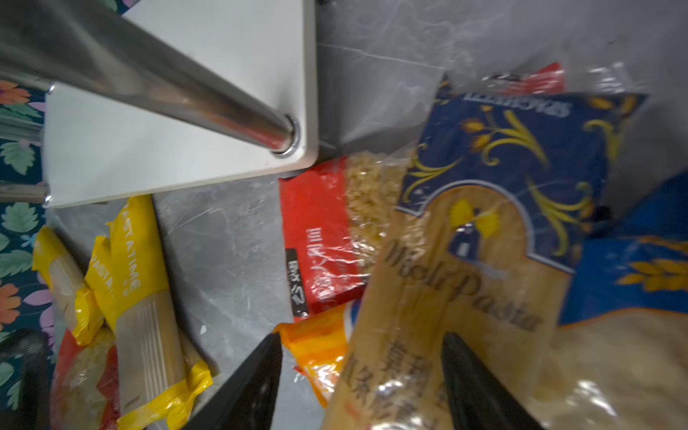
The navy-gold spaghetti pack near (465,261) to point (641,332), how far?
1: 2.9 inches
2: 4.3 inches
1
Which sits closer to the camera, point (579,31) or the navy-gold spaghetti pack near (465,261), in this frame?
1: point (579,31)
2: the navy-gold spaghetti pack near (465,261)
2
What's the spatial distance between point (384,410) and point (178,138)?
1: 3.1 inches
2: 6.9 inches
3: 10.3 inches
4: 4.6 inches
3
